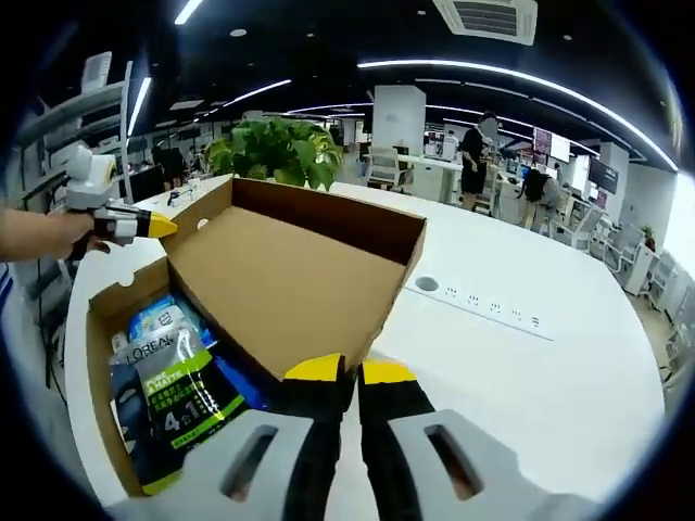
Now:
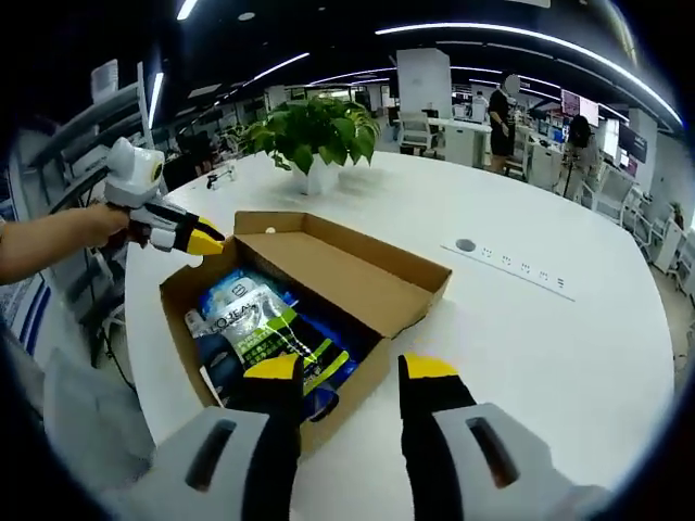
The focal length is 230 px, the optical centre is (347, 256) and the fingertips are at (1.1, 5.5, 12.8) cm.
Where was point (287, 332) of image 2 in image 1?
[198, 378]
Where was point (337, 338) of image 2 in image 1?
[254, 396]
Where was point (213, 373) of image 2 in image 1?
[120, 410]
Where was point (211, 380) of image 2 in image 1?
[118, 417]
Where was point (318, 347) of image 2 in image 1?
[229, 404]
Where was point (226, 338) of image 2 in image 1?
[138, 372]
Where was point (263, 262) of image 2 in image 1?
[187, 291]
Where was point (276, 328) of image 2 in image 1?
[188, 371]
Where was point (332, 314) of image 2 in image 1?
[249, 365]
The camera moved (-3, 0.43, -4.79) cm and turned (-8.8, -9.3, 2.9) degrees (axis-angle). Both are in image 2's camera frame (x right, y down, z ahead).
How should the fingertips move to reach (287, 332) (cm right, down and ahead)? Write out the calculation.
Same point in image 1: (198, 378)
Lens distortion: too large to triangulate
Depth by eye ≈ 21.0 cm
Right of the camera ≈ -5.9 cm
Down from the camera ≈ 7.4 cm
Offset = (right, down, depth) - fingertips = (-5.9, 7.4, 21.0) - (1.1, 5.5, 12.8) = (-7.0, 1.9, 8.2) cm
Between the fingers? no
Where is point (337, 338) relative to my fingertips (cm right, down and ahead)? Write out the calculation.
Same point in image 1: (254, 396)
Lens distortion: too large to triangulate
Depth by eye ≈ 21.4 cm
Right of the camera ≈ -1.1 cm
Down from the camera ≈ 8.0 cm
Offset = (right, down, depth) - fingertips = (-1.1, 8.0, 21.4) - (1.1, 5.5, 12.8) = (-2.2, 2.5, 8.6) cm
Between the fingers? no
